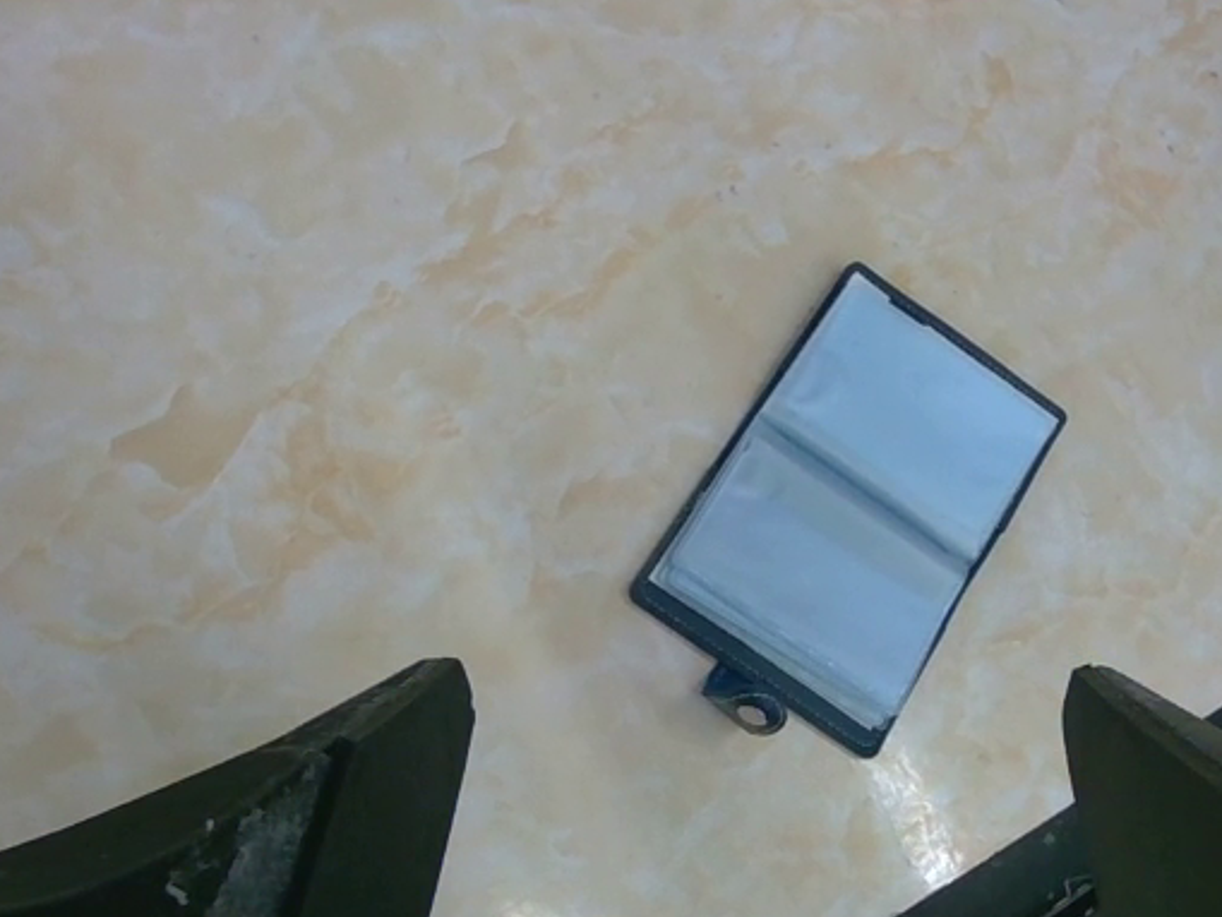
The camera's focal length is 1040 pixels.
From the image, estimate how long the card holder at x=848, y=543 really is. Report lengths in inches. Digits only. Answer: 6.4
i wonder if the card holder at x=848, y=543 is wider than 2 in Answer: Yes.
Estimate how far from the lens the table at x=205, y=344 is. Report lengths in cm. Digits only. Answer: 32.9
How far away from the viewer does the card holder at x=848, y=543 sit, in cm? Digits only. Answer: 36.9
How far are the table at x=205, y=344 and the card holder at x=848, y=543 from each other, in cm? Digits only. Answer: 22.1
